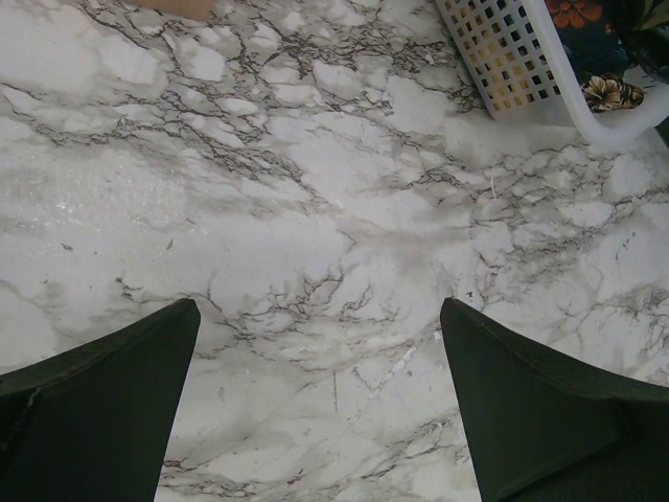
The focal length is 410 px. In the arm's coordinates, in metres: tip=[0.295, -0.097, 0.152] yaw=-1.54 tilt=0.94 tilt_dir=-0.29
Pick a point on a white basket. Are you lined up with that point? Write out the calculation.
White basket: pixel (507, 39)
Spot straight below the gripper: (246, 283)
Offset right in the picture ≈ 0.155 m
Offset up in the picture ≈ 0.161 m
Picture right, in the arm's axes = (cos(yaw), sin(yaw)) = (cos(-1.54), sin(-1.54)) = (0.031, -1.000)
Picture up, in the arm's axes = (-sin(yaw), cos(yaw)) = (1.000, 0.031)
Move = offset right · picture right + offset up · picture up = 0.155 · (0.031, -1.000) + 0.161 · (1.000, 0.031) = (0.166, -0.150) m
New position = tip + move = (0.295, -0.097) + (0.166, -0.150) = (0.461, -0.247) m
Distance to move = √(0.166² + (-0.150)²) = 0.224 m
Lined up (within 0.02 m)? 0.224 ≥ 0.02, so no
